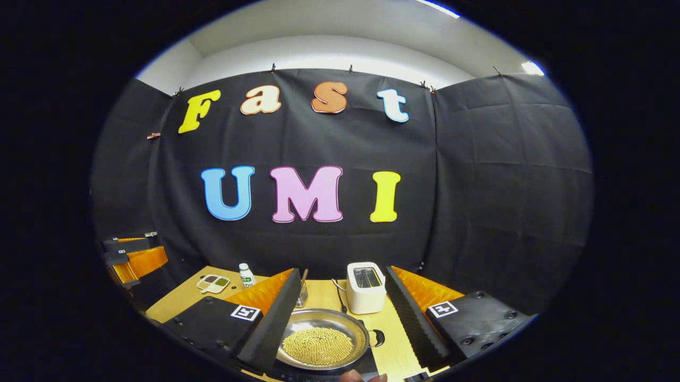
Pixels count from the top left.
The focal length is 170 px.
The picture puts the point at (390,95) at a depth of 99.8 cm.
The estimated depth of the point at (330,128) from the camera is 92.6 cm.
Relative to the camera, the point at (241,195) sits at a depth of 82.9 cm.
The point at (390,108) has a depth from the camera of 98.8 cm.
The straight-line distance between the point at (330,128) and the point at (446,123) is 84.5 cm.
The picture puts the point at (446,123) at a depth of 96.5 cm.
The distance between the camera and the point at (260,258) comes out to 87.0 cm.
